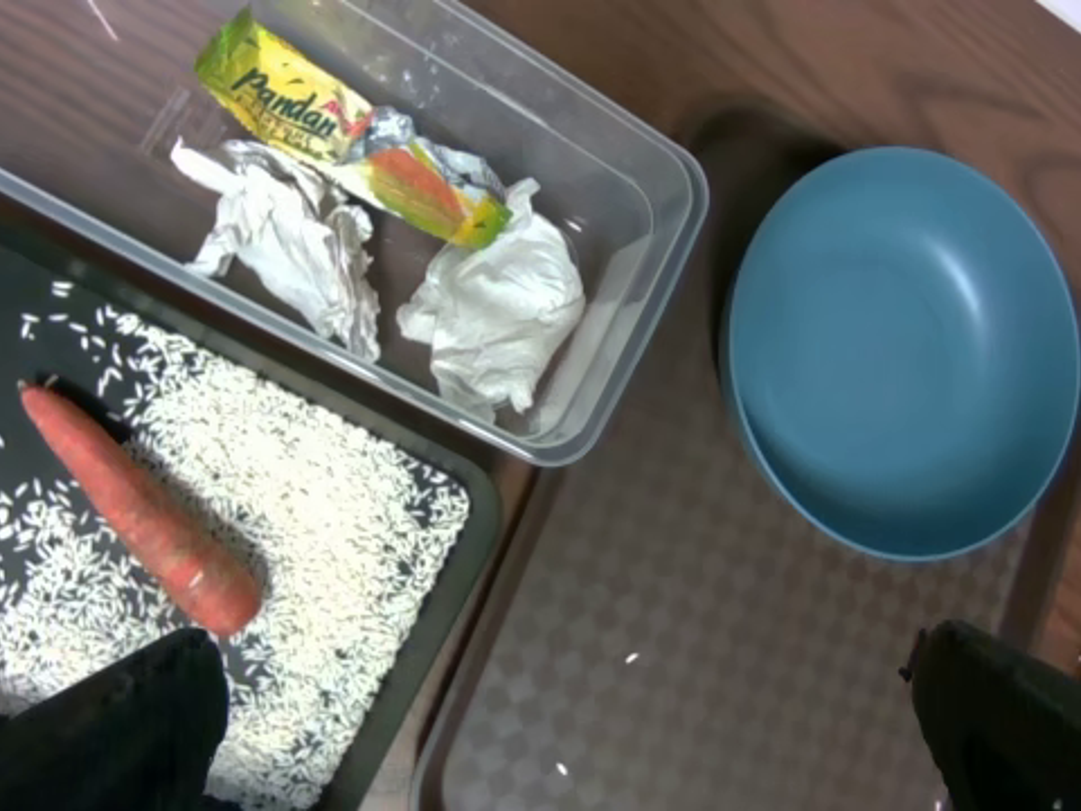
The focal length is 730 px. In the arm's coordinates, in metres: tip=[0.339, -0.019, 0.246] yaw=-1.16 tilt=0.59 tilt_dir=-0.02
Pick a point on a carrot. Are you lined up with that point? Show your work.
Carrot: pixel (143, 508)
Where the gripper would land: (412, 515)
Gap right in the picture ≈ -0.109 m
Gap up in the picture ≈ 0.005 m
Picture right, in the arm's axes = (cos(yaw), sin(yaw)) = (cos(-1.16), sin(-1.16)) = (0.399, -0.917)
Picture up, in the arm's axes = (-sin(yaw), cos(yaw)) = (0.917, 0.399)
Move = gap right × picture right + gap up × picture up = -0.109 × (0.399, -0.917) + 0.005 × (0.917, 0.399) = (-0.039, 0.102) m
Target = tip + move = (0.339, -0.019) + (-0.039, 0.102) = (0.300, 0.083) m
Length of the move = √((-0.039)² + 0.102²) = 0.109 m
Lined up (within 0.02 m)? 0.109 ≥ 0.02, so no
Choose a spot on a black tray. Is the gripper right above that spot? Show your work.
Black tray: pixel (480, 485)
Where the gripper would land: (412, 515)
Gap right in the picture ≈ 0.030 m
Gap up in the picture ≈ 0.014 m
Picture right, in the arm's axes = (cos(yaw), sin(yaw)) = (cos(-1.16), sin(-1.16)) = (0.399, -0.917)
Picture up, in the arm's axes = (-sin(yaw), cos(yaw)) = (0.917, 0.399)
Move = gap right × picture right + gap up × picture up = 0.030 × (0.399, -0.917) + 0.014 × (0.917, 0.399) = (0.025, -0.022) m
Target = tip + move = (0.339, -0.019) + (0.025, -0.022) = (0.364, -0.041) m
Length of the move = √(0.025² + (-0.022)²) = 0.033 m
Lined up (within 0.02 m)? 0.033 ≥ 0.02, so no
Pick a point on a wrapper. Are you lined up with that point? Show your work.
Wrapper: pixel (345, 136)
Where the gripper would land: (412, 515)
Gap right in the picture ≈ -0.036 m
Gap up in the picture ≈ 0.164 m
Picture right, in the arm's axes = (cos(yaw), sin(yaw)) = (cos(-1.16), sin(-1.16)) = (0.399, -0.917)
Picture up, in the arm's axes = (-sin(yaw), cos(yaw)) = (0.917, 0.399)
Move = gap right × picture right + gap up × picture up = -0.036 × (0.399, -0.917) + 0.164 × (0.917, 0.399) = (0.136, 0.098) m
Target = tip + move = (0.339, -0.019) + (0.136, 0.098) = (0.475, 0.079) m
Length of the move = √(0.136² + 0.098²) = 0.168 m
Lined up (within 0.02 m)? 0.168 ≥ 0.02, so no
